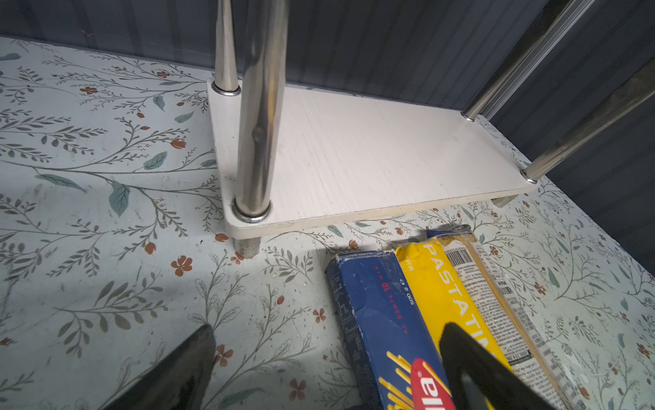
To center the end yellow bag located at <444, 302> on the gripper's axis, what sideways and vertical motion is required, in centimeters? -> Go 12.0 centimeters to the right and 10.1 centimeters down.
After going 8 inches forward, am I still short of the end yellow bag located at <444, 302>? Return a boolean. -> false
